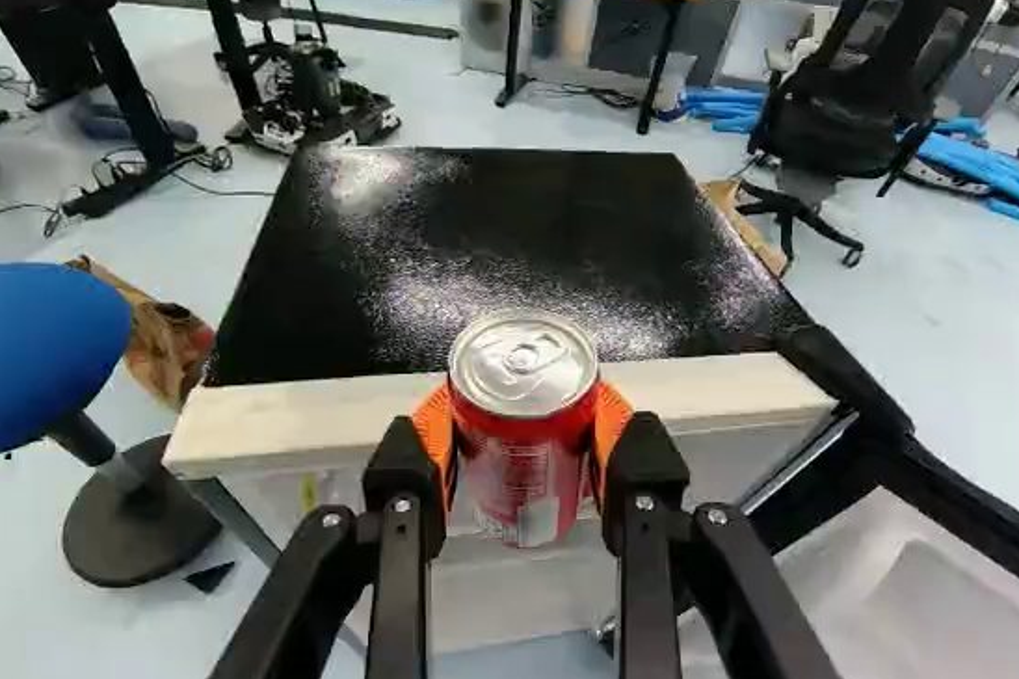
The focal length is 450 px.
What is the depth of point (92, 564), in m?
0.795
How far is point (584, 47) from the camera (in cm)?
278.1
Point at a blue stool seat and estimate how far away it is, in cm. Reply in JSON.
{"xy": [15, 341], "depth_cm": 52.7}
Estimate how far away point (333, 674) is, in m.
0.799
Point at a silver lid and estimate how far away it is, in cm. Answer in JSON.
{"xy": [521, 363], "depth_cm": 16.9}
